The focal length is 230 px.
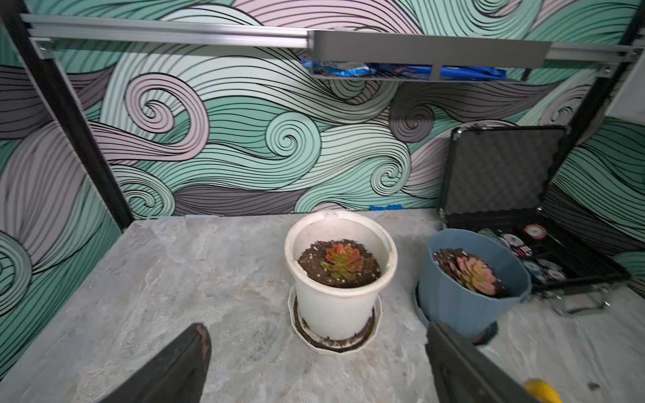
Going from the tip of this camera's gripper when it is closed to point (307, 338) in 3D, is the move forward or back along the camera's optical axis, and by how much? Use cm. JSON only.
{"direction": "forward", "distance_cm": 27.1}

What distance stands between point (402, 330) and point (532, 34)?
657mm

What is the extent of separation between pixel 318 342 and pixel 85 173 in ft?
1.97

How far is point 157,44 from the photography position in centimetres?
44.1

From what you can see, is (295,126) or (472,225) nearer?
(295,126)

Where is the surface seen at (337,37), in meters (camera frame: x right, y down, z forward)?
(0.028, -0.229, 0.328)

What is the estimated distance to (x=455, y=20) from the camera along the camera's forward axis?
0.47 meters

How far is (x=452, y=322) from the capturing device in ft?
1.15

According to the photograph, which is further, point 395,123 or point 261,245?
point 395,123

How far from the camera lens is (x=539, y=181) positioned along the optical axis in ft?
2.02

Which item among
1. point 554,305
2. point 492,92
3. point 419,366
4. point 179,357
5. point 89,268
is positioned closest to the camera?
point 179,357

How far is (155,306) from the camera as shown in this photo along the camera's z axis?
403mm

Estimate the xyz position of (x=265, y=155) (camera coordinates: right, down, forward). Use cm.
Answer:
(-13.6, -11.8, 58.0)

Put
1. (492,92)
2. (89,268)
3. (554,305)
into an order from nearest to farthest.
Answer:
(554,305) < (89,268) < (492,92)

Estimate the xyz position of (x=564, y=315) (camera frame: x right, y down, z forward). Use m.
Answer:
(0.460, 0.192, 0.420)

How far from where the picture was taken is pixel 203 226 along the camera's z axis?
0.57 m

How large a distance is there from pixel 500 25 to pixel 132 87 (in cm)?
79.0

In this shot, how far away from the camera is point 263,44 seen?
0.43 m

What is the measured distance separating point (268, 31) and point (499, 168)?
2.032 feet

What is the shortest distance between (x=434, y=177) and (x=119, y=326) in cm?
78.7

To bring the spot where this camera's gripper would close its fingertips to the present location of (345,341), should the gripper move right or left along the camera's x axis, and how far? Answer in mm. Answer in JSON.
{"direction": "right", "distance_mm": 44}

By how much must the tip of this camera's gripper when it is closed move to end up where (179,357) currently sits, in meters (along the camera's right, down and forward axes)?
(-0.046, -0.003, -0.021)

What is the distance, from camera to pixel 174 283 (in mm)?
442

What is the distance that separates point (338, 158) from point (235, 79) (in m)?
0.30

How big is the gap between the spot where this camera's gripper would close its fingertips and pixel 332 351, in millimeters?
303

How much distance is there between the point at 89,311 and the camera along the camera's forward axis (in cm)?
39.0
